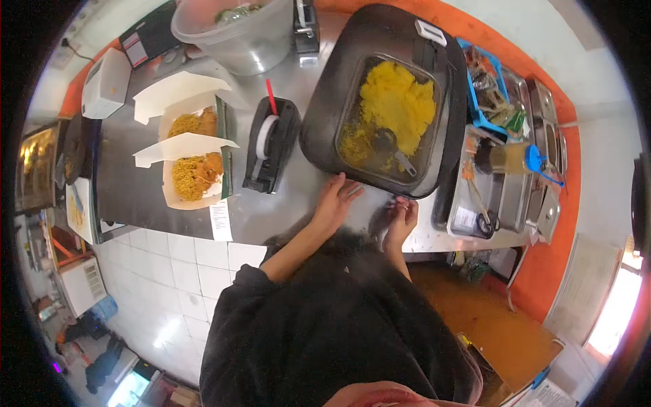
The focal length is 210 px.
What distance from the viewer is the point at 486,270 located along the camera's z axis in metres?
0.966

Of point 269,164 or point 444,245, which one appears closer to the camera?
point 269,164

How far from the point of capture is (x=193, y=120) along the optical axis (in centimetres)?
39.9

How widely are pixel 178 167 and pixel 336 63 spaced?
458 mm

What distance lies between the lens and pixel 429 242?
517 millimetres

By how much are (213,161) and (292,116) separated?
0.733ft

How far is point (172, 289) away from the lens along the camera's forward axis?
140.5cm

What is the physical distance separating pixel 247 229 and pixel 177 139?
0.291 m

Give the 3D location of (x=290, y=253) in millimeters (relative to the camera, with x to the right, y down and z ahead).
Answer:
(-74, 87, 360)

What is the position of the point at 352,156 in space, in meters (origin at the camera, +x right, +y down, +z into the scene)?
(0.046, -0.107, 0.451)

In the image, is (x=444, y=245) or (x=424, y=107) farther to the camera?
(x=444, y=245)

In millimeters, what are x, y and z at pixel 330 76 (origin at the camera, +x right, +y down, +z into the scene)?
(-2, -284, 400)

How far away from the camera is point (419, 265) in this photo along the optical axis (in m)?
1.071

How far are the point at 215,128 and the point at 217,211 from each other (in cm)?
20.6

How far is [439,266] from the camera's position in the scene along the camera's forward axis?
3.455 feet

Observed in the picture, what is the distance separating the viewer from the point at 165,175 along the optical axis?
38.9 centimetres

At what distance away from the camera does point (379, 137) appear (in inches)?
18.27

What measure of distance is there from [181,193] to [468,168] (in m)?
0.777

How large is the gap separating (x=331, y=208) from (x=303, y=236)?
0.072 m

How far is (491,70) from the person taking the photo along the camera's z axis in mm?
391
